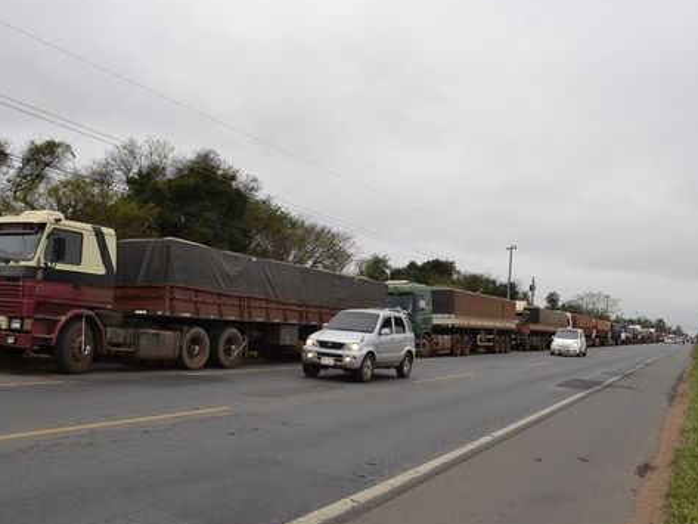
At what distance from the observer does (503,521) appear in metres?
6.64

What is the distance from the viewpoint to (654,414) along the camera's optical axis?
639 inches

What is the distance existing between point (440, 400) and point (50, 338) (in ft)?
26.1

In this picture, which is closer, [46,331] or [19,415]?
[19,415]

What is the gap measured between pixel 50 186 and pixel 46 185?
11.0ft

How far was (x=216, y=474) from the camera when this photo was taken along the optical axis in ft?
23.7

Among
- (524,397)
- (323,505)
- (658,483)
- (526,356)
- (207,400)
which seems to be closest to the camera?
(323,505)

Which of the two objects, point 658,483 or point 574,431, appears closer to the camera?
point 658,483

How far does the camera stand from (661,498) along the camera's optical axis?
791 centimetres

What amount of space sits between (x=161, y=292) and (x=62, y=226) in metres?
3.31

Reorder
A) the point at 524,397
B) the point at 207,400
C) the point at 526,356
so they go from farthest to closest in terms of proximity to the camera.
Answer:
the point at 526,356
the point at 524,397
the point at 207,400

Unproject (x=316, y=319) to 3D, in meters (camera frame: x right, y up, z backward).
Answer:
(-1.10, -1.93, -24.87)

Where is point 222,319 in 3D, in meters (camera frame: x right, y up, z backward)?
(-3.41, -1.54, -19.72)

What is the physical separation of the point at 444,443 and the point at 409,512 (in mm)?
3787

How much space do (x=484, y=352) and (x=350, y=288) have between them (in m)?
22.2

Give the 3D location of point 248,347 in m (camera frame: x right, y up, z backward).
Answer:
(-3.08, -2.62, -22.55)

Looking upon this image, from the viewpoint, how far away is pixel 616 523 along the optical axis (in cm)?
690

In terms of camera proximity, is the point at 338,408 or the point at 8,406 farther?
the point at 338,408

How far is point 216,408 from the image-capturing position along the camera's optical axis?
11.5 meters

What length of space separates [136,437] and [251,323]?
13206 millimetres

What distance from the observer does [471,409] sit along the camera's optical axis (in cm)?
1434

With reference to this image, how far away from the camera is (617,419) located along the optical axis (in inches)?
577

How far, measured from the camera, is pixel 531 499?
7.53 m
